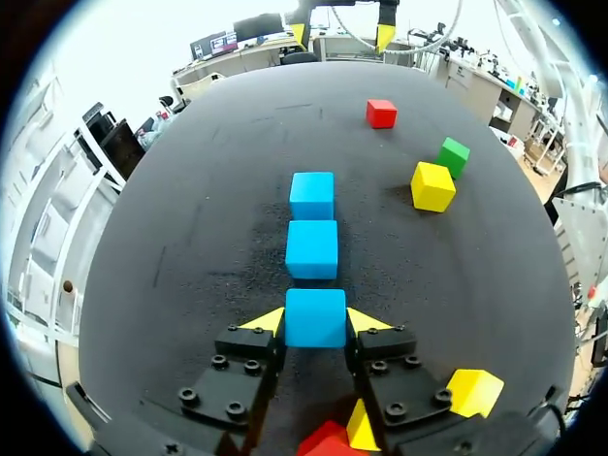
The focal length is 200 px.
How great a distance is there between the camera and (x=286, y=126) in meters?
0.251

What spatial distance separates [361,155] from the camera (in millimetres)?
203

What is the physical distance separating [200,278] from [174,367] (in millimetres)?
80

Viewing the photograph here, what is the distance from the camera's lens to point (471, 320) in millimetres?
102

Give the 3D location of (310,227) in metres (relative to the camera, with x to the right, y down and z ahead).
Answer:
(0.004, 0.000, 0.126)

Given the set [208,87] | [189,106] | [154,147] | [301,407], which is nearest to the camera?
[301,407]

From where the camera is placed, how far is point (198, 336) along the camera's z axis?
0.122m

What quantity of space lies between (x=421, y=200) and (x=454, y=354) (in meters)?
0.126

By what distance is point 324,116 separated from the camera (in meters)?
0.257

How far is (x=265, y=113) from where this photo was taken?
28.6 cm

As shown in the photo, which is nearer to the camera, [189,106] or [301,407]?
[301,407]

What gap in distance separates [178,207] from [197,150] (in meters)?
0.108

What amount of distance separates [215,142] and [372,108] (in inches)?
8.59

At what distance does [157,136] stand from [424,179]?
6.691 ft

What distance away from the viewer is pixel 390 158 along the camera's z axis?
197mm

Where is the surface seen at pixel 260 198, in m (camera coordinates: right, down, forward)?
(-0.040, -0.027, 0.185)

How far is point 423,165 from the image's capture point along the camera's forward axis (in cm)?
14.7

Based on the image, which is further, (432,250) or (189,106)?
(189,106)

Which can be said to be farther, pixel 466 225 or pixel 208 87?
pixel 208 87

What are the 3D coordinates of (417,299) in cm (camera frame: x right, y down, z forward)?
(7.8, 4.9, 12.0)

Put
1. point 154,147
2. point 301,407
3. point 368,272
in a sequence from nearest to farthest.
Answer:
point 301,407 → point 368,272 → point 154,147

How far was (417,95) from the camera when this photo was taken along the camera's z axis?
0.297 meters

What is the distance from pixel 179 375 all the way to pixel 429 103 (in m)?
0.512
